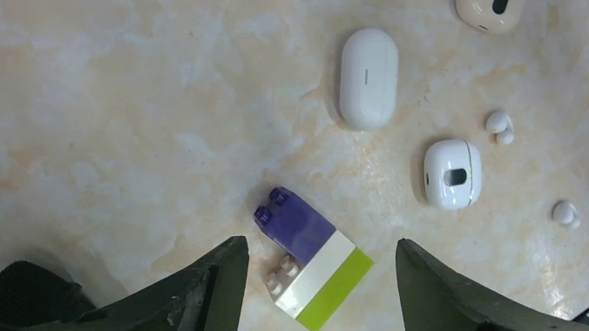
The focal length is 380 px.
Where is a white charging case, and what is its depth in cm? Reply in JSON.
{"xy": [368, 89], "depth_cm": 24.9}
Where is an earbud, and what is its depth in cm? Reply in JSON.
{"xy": [498, 125], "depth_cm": 29.8}
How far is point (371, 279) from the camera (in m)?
0.298
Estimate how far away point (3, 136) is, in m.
0.214
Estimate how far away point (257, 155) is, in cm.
25.8
